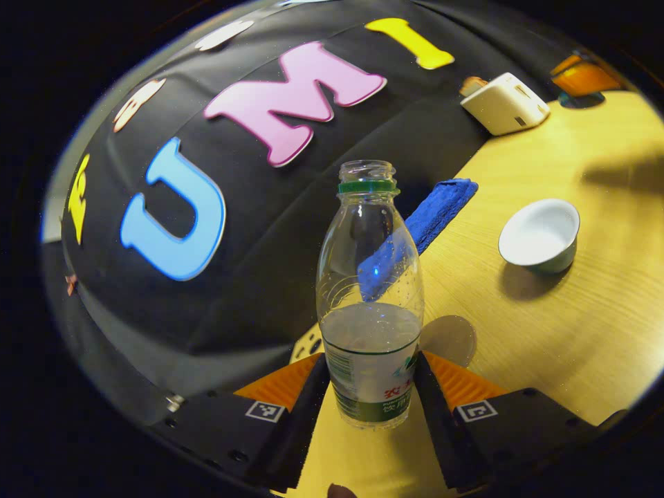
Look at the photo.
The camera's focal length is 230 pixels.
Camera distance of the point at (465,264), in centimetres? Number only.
26.9
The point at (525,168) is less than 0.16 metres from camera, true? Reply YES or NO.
NO
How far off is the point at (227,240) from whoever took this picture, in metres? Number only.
0.462
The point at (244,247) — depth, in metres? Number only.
0.474
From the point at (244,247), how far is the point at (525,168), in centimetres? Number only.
60.2
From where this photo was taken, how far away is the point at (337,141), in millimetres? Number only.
424
